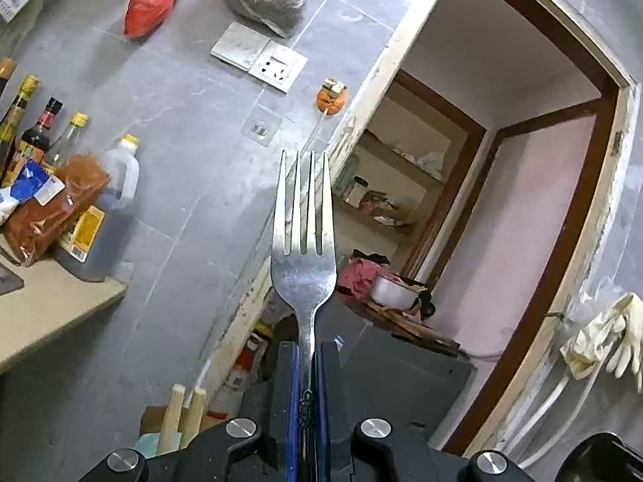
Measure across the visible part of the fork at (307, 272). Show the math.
Actual span ≈ 2.5 cm
Edge pixels: (271, 272), (336, 272)
Apparent span = 336 - 271 = 65 px
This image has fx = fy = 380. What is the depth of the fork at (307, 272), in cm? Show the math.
Distance = focal length * actual span / apparent span = 380 * 2.5 / 65 = 14.6 cm
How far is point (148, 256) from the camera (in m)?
0.665
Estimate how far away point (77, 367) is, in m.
0.659
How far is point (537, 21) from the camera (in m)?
0.847
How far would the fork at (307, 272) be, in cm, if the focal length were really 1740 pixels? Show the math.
Distance = focal length * actual span / apparent span = 1740 * 2.5 / 65 = 66.9 cm
